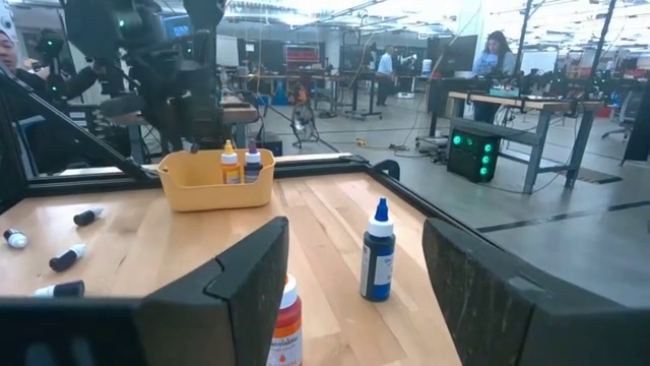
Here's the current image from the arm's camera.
**In the picture, if the blue bottle near (378, 257) slid a little to the right, would the sideways gap between the blue bottle near (378, 257) and the orange bottle near (231, 172) widen?**
yes

**Rebuilding this photo as paper cutout layers, should the blue bottle near (378, 257) be placed in front of the orange bottle near (231, 172)?**
yes

**For an observer opposite the camera and looking at it, does the orange bottle near (231, 172) appear to the right of the blue bottle near (378, 257)?**
yes

**In 'the orange bottle near (231, 172) is ___ the camera than the blue bottle near (378, 257)', which phrase, farther from or closer to, would make the sentence right?**
farther from

